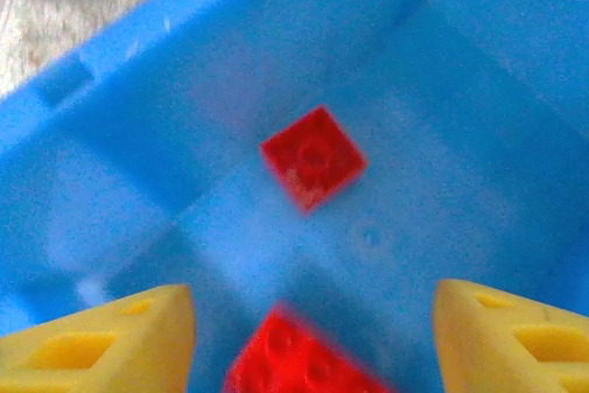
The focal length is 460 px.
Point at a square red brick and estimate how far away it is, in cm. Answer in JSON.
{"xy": [313, 158], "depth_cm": 18.4}
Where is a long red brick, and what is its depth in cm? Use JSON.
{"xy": [308, 377], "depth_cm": 14.5}
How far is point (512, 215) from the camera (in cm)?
20.0
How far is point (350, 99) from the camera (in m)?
0.21
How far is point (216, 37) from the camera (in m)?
0.12
